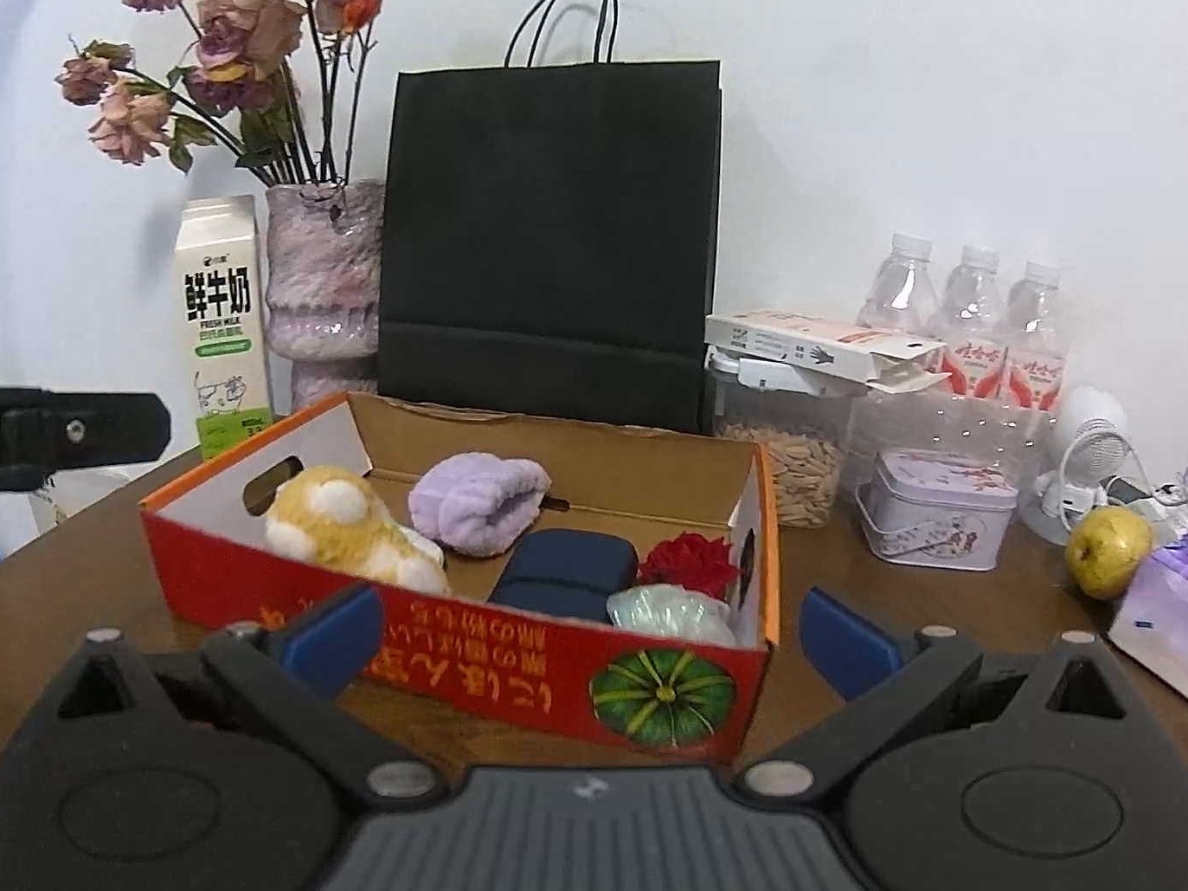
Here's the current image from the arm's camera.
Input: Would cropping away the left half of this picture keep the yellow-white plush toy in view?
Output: No.
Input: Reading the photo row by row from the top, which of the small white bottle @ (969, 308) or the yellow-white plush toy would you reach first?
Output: The small white bottle.
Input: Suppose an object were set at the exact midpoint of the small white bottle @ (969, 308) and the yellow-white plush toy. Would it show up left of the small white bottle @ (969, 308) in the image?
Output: Yes.
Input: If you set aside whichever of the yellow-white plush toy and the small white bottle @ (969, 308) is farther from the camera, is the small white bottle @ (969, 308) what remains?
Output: No.
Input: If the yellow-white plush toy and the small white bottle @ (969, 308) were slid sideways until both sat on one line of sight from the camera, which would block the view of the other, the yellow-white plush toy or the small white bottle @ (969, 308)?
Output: The yellow-white plush toy.
